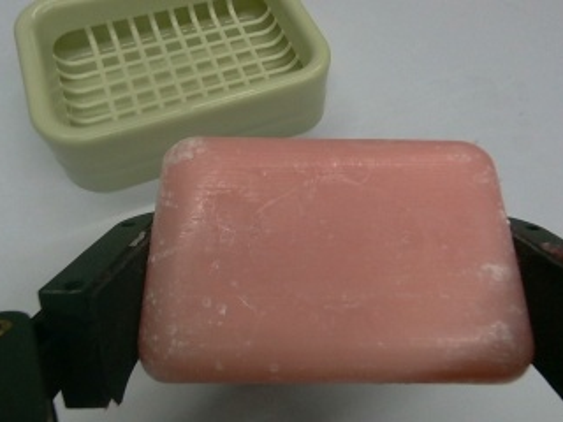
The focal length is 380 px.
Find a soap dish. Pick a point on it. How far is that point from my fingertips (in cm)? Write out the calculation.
Where the fingertips would meet: at (317, 236), depth: about 11.4 cm
Soap dish: at (176, 83), depth: about 16.8 cm
Ahead = object depth - fingertip depth = 16.8 - 11.4 = 5.4 cm
Right of the fingertips: about -5.7 cm
Down from the fingertips: about -6.4 cm
Distance = sqrt(ahead^2 + right^2 + down^2) = sqrt(5.4^2 + (-5.7)^2 + (-6.4)^2) = 10.1 cm
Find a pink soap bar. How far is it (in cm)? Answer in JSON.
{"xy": [335, 264], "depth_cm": 7.1}
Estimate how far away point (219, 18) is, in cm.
19.0
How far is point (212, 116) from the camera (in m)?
0.150
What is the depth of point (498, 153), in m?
0.185
